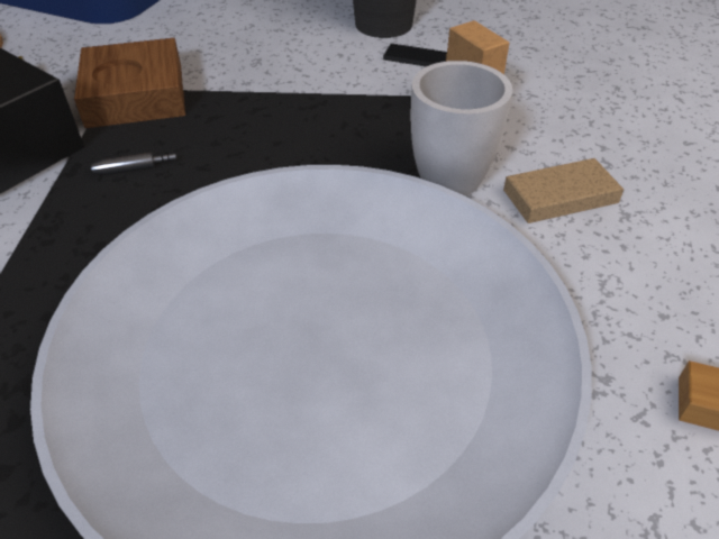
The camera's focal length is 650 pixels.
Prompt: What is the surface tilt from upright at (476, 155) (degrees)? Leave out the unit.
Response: 6

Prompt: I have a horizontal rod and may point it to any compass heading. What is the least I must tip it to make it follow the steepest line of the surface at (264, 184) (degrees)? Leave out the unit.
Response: 33

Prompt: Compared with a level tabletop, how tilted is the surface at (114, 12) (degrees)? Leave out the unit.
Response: 90

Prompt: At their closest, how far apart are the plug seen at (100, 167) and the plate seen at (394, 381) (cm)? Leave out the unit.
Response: 6

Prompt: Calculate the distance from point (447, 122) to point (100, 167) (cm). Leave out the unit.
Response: 21

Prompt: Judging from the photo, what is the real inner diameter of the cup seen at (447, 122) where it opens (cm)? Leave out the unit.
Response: 4

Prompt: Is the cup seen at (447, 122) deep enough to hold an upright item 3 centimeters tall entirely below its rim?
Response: yes

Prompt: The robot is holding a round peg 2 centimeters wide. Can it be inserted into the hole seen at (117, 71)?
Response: yes

